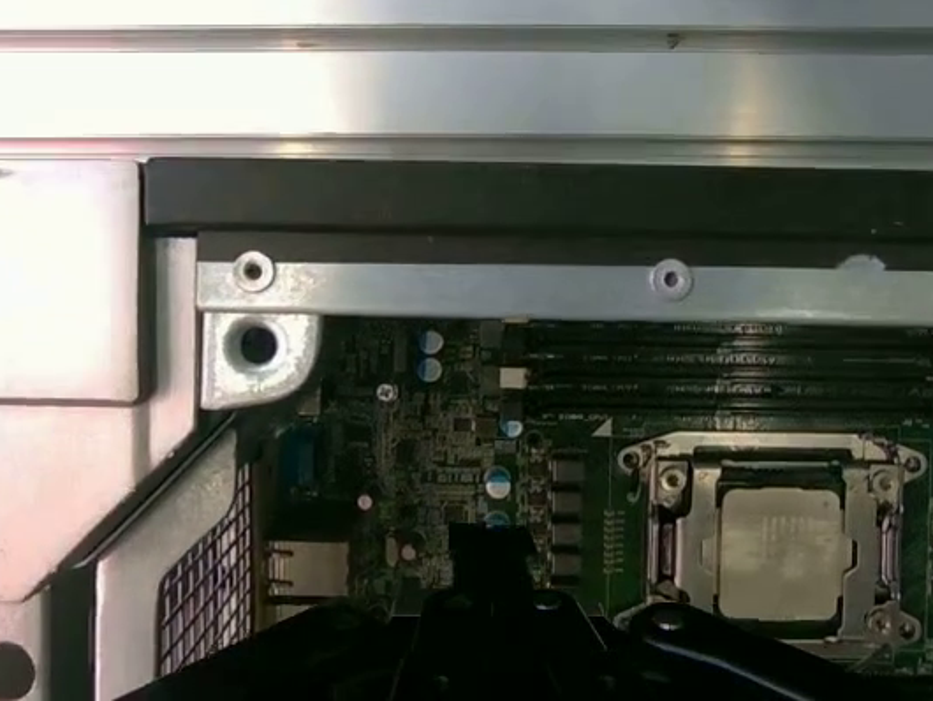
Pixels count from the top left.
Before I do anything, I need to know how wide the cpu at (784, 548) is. about 0.044 m
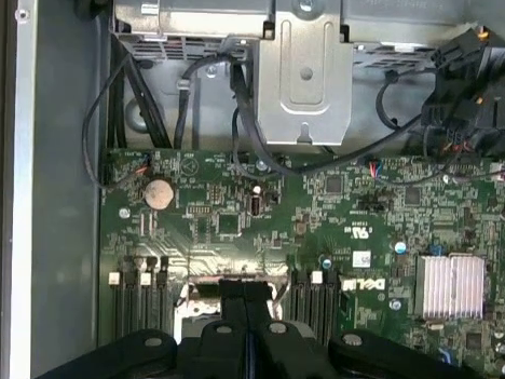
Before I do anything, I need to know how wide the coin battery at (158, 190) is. about 0.019 m
